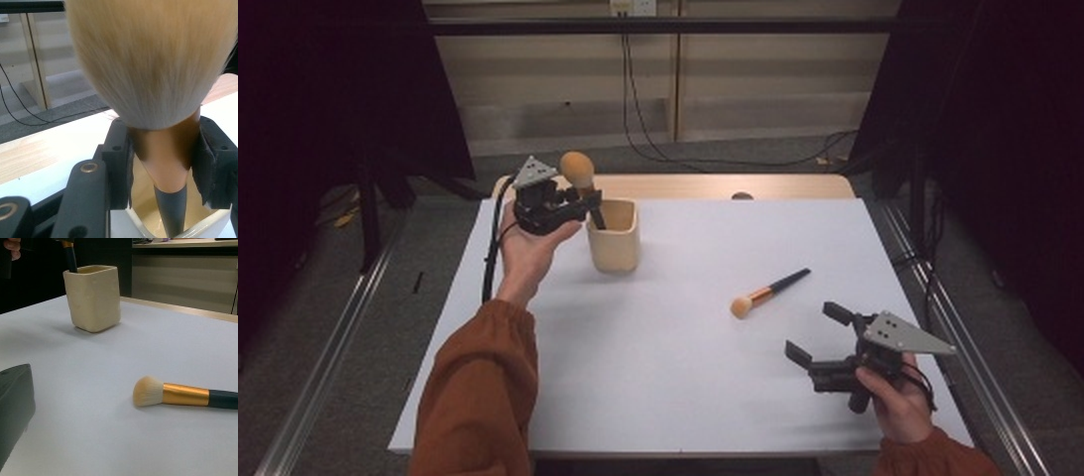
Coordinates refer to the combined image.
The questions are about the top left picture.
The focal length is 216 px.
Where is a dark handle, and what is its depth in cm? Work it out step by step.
Location: (174, 210)
Edge pixels: (160, 212), (185, 210)
Size in pixels = sqrt((185 - 160)^2 + (212 - 210)^2) = 25 px
Real size: about 1.3 cm
Distance from the camera = focal length * real size / size in pixels = 216 * 1.3 / 25 = 11.2 cm
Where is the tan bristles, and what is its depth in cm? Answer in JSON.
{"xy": [154, 59], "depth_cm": 5.5}
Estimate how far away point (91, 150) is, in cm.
31.9
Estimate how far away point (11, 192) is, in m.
0.25
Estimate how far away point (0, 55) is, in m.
1.10
